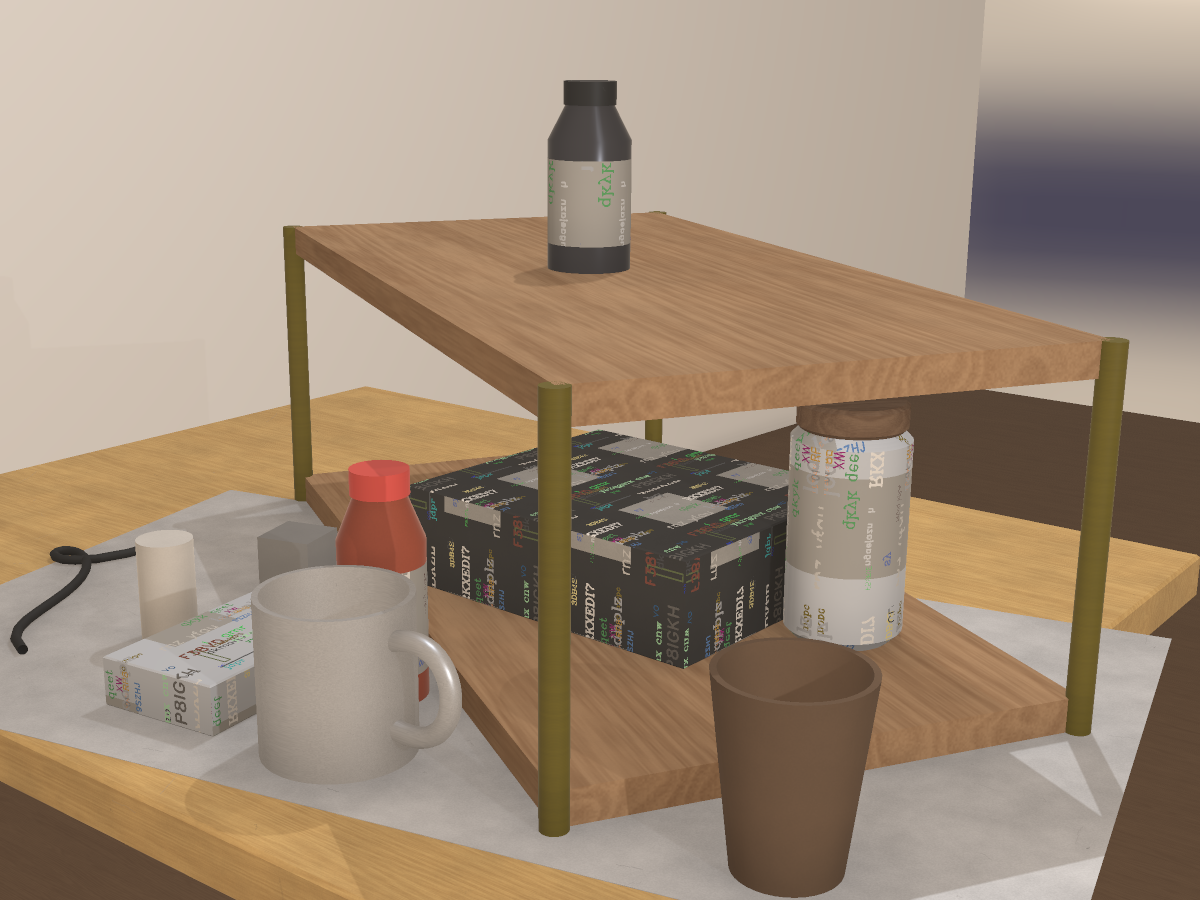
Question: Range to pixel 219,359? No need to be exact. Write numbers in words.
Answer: three hundred thirty-five centimetres

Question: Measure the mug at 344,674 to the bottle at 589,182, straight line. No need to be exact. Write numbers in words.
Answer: thirty-two centimetres

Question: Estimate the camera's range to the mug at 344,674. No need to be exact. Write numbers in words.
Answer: seventy centimetres

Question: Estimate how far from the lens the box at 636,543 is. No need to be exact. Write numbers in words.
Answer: eighty-one centimetres

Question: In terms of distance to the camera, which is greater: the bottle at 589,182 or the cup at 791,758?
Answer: the bottle

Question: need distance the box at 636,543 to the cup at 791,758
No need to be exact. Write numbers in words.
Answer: twenty-two centimetres

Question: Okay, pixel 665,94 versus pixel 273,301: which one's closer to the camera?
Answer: pixel 273,301

